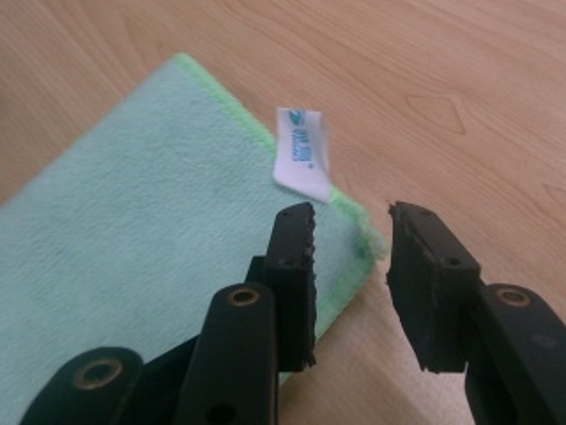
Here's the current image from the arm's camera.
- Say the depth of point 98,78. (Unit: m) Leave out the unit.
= 0.198
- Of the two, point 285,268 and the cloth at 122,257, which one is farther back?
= cloth at 122,257
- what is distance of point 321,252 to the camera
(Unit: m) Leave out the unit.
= 0.130
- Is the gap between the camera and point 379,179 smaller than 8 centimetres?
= nope
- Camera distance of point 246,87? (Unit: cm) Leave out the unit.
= 18.3
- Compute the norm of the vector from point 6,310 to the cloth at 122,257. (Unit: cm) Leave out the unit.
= 3.8
